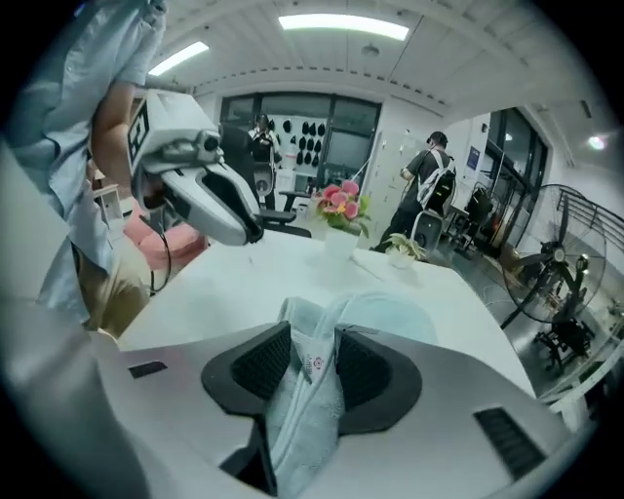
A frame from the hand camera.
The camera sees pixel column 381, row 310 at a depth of 21.4 centimetres.
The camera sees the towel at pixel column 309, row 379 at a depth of 11.3 centimetres.
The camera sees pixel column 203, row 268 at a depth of 21.6 centimetres.
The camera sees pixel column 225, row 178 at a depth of 14.7 centimetres.
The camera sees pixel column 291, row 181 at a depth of 247.8 centimetres.
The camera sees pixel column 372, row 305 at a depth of 21.9 centimetres.
